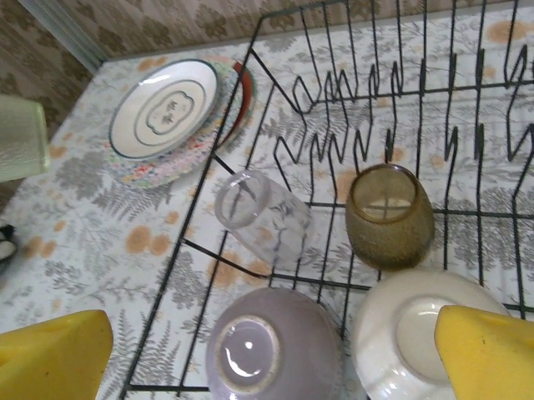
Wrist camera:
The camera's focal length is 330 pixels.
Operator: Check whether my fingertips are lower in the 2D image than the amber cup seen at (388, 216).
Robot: yes
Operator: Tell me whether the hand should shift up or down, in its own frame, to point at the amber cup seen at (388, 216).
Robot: down
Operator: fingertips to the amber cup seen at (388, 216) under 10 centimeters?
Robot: no
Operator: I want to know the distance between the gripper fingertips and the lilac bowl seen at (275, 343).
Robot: 14.4 centimeters
